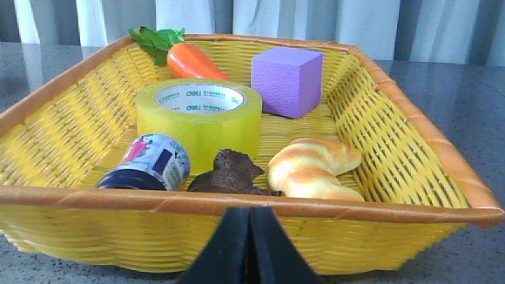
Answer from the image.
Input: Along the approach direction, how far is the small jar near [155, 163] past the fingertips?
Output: 0.152 metres
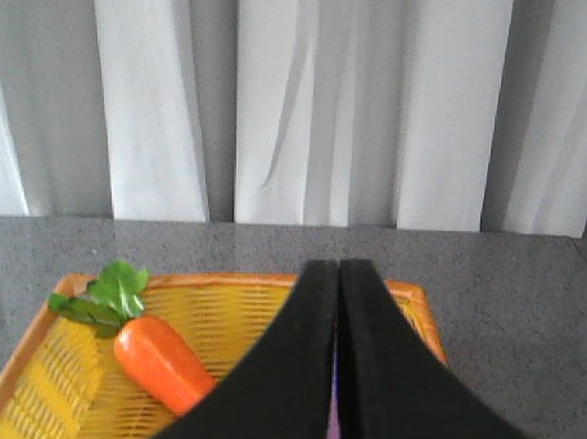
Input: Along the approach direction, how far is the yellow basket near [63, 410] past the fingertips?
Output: 0.245 metres
